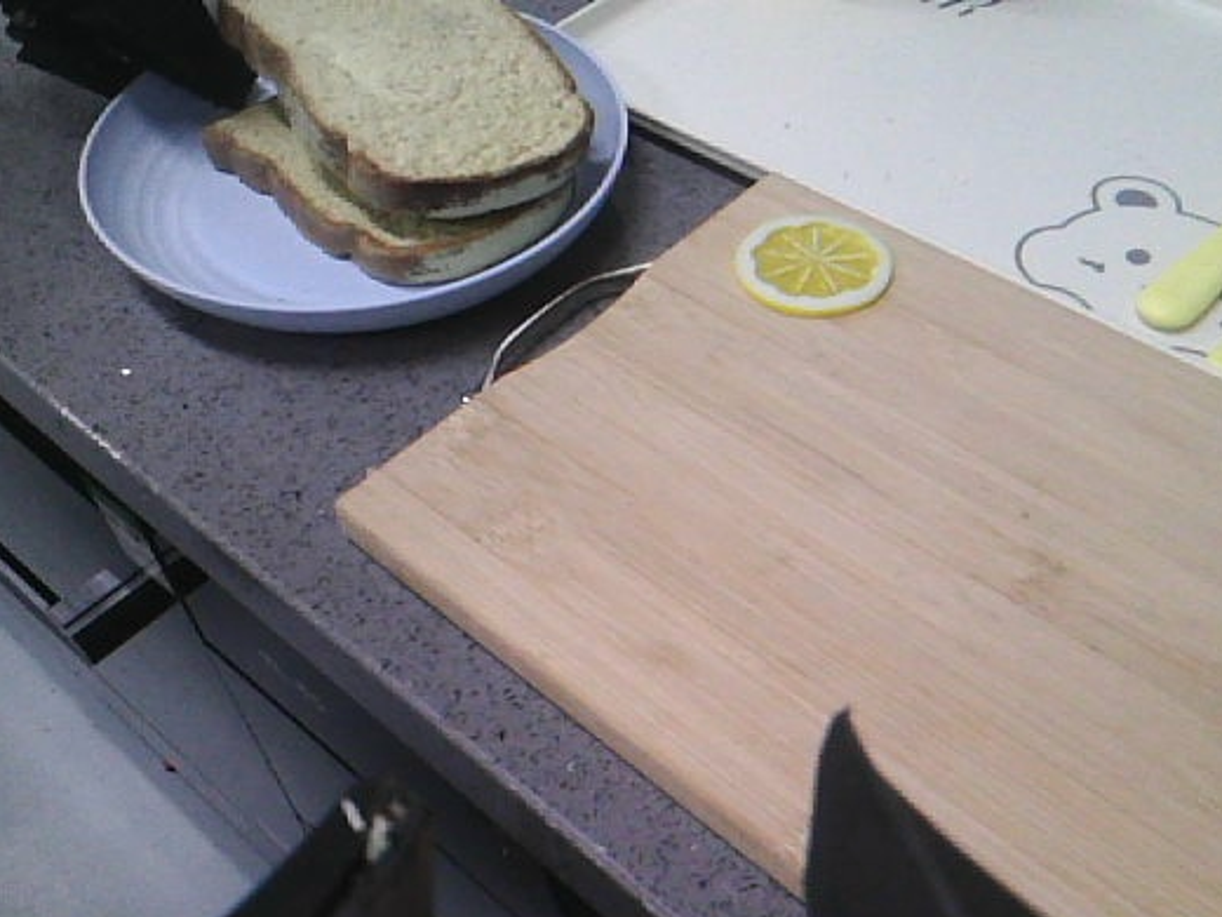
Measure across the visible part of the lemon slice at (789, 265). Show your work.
True size ≈ 5.9 cm
Edge pixels: (734, 265), (891, 265)
Apparent size = 891 - 734 = 157 px
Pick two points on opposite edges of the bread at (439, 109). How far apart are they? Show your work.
True size ≈ 11.7 cm
Edge pixels: (287, 109), (591, 109)
Apparent size = 591 - 287 = 304 px
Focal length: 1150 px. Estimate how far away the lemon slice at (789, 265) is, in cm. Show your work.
Distance = focal length * true size / apparent size = 1150 * 5.9 / 157 = 43.2 cm
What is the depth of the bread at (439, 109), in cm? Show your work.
Distance = focal length * true size / apparent size = 1150 * 11.7 / 304 = 44.3 cm
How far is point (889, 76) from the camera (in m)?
0.551
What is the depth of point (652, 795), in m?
0.326
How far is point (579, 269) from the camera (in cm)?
47.1
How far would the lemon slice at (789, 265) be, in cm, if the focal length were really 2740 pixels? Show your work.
Distance = focal length * true size / apparent size = 2740 * 5.9 / 157 = 103.0 cm
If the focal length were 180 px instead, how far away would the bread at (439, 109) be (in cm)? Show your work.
Distance = focal length * true size / apparent size = 180 * 11.7 / 304 = 6.9 cm
